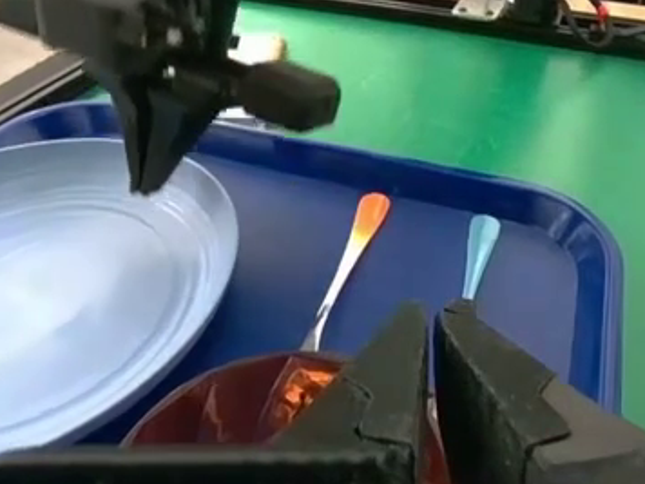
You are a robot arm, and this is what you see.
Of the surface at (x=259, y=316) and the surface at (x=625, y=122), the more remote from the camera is the surface at (x=625, y=122).
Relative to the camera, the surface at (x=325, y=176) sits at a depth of four hundred forty-seven millimetres.
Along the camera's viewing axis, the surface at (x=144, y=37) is two hundred seventy millimetres out.
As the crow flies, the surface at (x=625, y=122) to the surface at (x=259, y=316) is three hundred eighty-nine millimetres.
